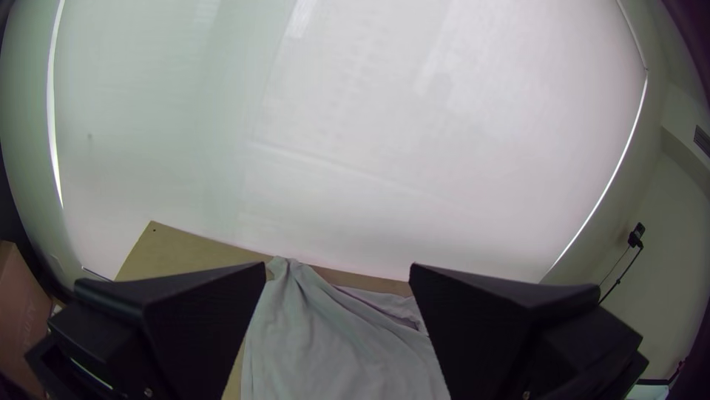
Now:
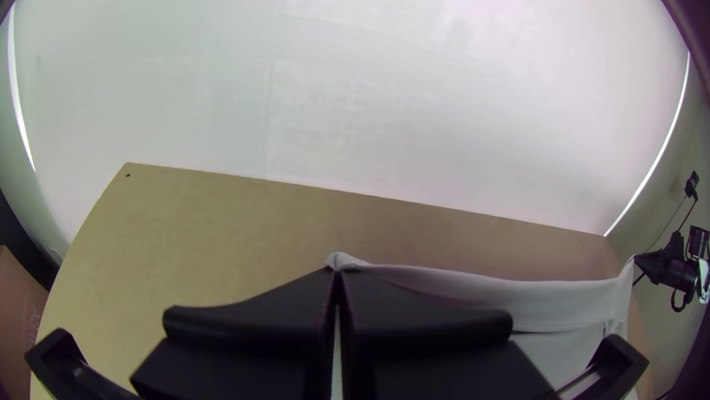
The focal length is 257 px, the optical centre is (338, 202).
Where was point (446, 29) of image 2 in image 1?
[336, 175]
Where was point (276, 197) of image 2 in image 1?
[240, 257]
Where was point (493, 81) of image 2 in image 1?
[369, 200]
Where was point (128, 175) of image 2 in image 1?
[154, 230]
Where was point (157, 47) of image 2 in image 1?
[180, 164]
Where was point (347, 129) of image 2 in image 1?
[280, 225]
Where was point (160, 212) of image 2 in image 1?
[178, 257]
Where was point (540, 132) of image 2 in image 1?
[413, 226]
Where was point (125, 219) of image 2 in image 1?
[157, 258]
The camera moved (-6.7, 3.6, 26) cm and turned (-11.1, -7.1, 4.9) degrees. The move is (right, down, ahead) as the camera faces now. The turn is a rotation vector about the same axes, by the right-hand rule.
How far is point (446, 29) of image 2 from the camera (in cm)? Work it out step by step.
In image 1: (336, 175)
Lens distortion: too large to triangulate
Depth by eye: about 20.6 cm
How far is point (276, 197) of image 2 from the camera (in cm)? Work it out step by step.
In image 1: (240, 257)
Lens distortion: too large to triangulate
Depth by eye: about 28.7 cm
